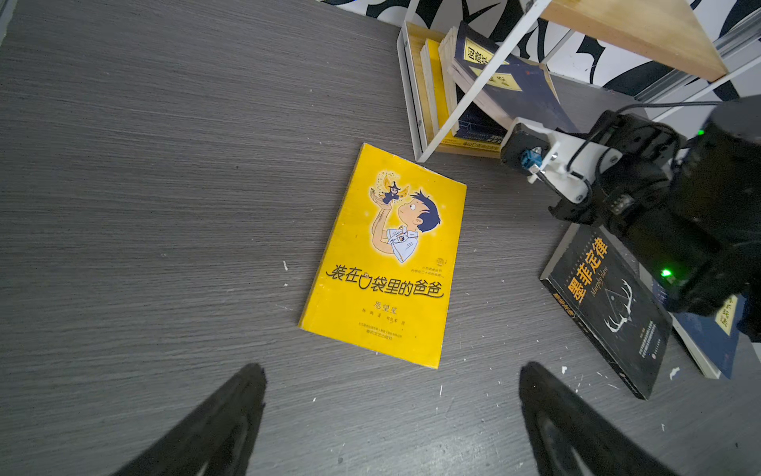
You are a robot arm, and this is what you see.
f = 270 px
Taking the yellow label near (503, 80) as the fixed target, in which direction, right or left, must the yellow cartoon book near (379, 296) travel within the frame?
(A) right (B) left
=> (A) right
If the black book near (587, 276) were slid to the yellow label, which way would it move in the image, down or up?
(A) down (B) up
=> (B) up
To get the cartoon boy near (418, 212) over to the black book near (587, 276), would it have to go right or left in the image?
(A) right (B) left
=> (A) right
